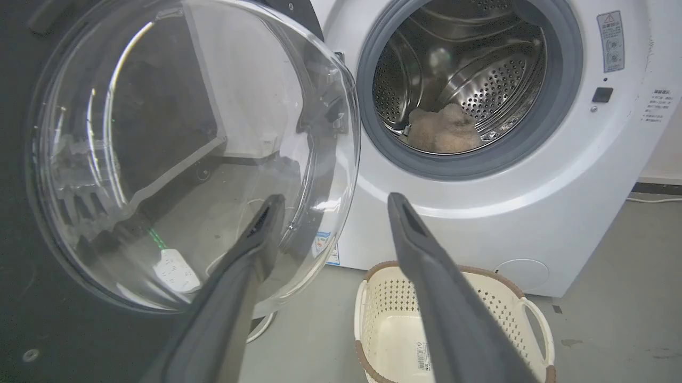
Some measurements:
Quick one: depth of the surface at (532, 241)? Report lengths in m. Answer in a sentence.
The camera is separated from the surface at (532, 241) by 0.511 m.
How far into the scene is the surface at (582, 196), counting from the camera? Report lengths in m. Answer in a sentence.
Seen from the camera, the surface at (582, 196) lies at a depth of 0.436 m.
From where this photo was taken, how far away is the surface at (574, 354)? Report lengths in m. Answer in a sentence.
The range from the camera to the surface at (574, 354) is 0.503 m.
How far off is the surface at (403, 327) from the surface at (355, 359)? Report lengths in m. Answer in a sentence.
distance from the surface at (355, 359) to the surface at (403, 327) is roughly 0.124 m
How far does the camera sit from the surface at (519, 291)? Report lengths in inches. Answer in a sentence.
In camera coordinates, the surface at (519, 291) has a depth of 18.3 in.
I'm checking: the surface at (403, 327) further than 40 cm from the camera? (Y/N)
Y.
